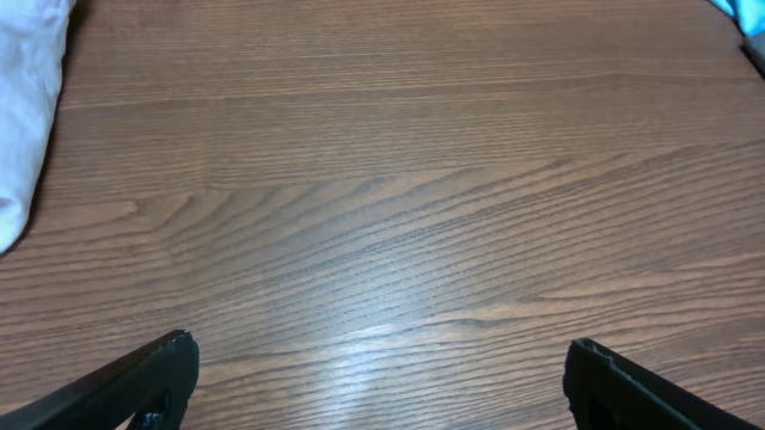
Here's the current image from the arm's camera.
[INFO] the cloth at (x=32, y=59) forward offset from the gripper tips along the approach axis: 217 mm.
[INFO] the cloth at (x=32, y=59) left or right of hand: Left.
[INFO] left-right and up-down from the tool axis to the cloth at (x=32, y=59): Left 244 mm / up 52 mm.
